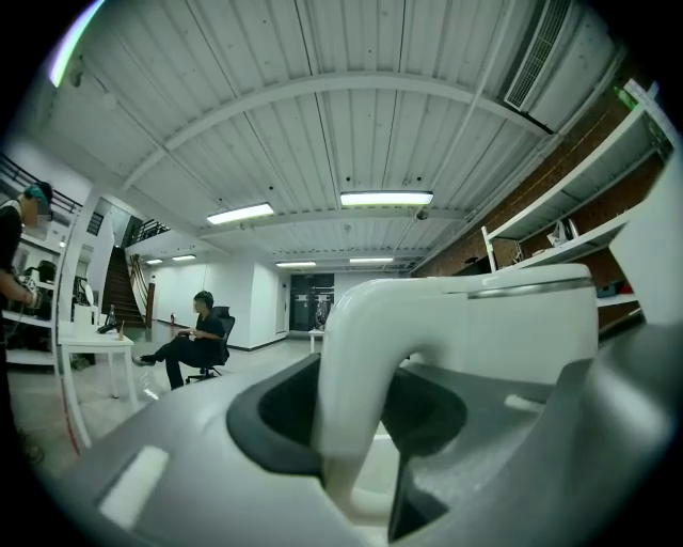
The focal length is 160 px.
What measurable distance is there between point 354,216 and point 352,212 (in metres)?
0.096

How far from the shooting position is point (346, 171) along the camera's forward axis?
6.245 feet

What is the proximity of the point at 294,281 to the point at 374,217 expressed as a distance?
350.7cm

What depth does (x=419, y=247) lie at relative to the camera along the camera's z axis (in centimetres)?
440.0

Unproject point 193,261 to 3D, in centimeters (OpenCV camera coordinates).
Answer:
(-464.3, -46.0, 392.4)

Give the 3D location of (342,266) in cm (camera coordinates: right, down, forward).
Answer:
(-5.6, -29.1, 492.9)

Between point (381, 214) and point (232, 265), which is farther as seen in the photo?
point (232, 265)

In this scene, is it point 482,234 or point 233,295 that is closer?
point 482,234

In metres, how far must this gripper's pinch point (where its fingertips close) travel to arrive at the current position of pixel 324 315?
2.910

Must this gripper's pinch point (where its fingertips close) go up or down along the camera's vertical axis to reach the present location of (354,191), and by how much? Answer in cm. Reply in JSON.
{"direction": "up", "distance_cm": 108.6}

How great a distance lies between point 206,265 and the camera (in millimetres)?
3952

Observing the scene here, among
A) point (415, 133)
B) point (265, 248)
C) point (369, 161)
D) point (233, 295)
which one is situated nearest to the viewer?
point (415, 133)

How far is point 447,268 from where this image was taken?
3.352 metres

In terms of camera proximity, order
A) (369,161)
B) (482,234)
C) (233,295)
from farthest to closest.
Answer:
(233,295) → (482,234) → (369,161)

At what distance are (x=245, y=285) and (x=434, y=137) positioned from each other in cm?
470.4

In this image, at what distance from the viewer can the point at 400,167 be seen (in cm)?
178.8

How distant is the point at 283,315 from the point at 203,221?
141.14 inches

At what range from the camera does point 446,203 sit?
7.936 feet

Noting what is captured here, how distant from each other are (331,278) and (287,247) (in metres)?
1.630

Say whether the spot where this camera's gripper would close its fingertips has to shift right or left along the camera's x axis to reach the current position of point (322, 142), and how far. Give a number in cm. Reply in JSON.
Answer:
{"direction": "left", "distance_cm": 24.0}

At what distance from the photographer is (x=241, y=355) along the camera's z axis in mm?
3115

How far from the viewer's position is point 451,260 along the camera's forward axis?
10.424 feet

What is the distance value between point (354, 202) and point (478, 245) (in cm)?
227.2

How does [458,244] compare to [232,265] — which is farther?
[232,265]

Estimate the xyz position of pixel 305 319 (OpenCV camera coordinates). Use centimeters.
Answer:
(-118.0, 136.3, 483.7)

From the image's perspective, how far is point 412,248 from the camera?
4481mm

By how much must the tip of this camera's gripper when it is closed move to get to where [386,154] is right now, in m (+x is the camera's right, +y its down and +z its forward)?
(0.502, -1.500, 1.509)
